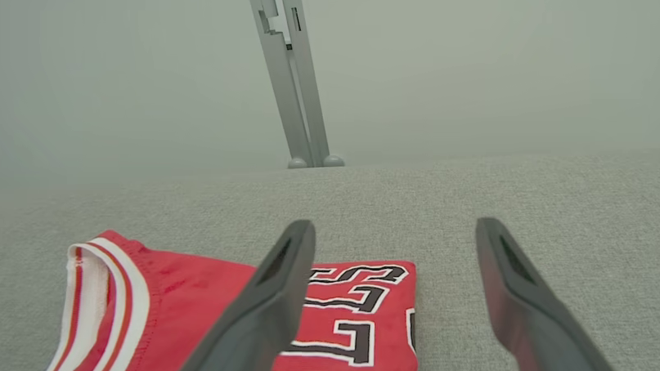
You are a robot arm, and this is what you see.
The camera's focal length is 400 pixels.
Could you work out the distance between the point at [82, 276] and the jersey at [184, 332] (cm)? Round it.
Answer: 9 centimeters
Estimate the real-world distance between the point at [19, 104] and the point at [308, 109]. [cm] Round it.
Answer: 57 centimeters
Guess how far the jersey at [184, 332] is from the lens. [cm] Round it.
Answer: 23 centimeters
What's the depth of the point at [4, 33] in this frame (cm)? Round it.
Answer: 77 centimeters
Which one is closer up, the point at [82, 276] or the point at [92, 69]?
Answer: The point at [82, 276]
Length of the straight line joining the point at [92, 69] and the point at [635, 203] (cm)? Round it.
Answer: 86 centimeters
